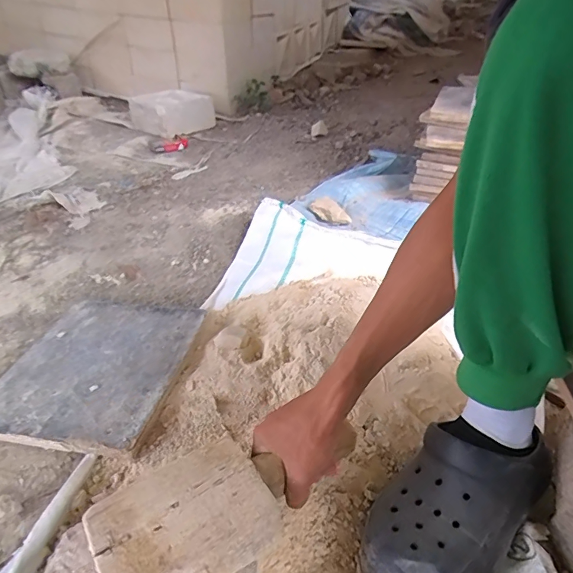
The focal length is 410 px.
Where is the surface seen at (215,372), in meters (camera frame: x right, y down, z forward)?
(-0.097, 0.117, 0.568)

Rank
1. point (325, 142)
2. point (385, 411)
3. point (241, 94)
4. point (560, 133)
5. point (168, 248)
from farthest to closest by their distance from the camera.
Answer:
point (241, 94) > point (325, 142) > point (168, 248) > point (385, 411) > point (560, 133)

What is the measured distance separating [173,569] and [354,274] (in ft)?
1.870

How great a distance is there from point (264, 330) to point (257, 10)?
144.2 centimetres

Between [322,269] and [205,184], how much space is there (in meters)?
0.450

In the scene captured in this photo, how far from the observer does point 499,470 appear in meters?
0.392

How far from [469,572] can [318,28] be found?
2392 mm

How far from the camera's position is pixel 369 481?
1.539 ft

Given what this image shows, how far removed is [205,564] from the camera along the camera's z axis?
32.4 cm

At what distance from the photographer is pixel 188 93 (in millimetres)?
1426

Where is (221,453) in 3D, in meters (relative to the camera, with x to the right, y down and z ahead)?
(-0.064, 0.165, 0.413)

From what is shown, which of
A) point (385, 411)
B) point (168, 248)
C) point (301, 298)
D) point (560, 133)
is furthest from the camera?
point (168, 248)

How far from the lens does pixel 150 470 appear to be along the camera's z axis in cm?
46.8

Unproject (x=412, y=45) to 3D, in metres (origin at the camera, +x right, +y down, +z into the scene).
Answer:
(0.741, -1.415, 2.389)

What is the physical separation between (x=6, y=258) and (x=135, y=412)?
474 mm

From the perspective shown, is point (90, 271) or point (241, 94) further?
point (241, 94)

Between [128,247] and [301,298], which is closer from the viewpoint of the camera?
[301,298]

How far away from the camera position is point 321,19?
85.29 inches

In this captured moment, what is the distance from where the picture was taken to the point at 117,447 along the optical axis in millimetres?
476

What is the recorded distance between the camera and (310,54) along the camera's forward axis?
2.100m

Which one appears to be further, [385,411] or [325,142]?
[325,142]

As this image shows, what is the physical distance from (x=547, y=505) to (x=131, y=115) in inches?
60.14

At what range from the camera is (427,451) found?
44.3cm
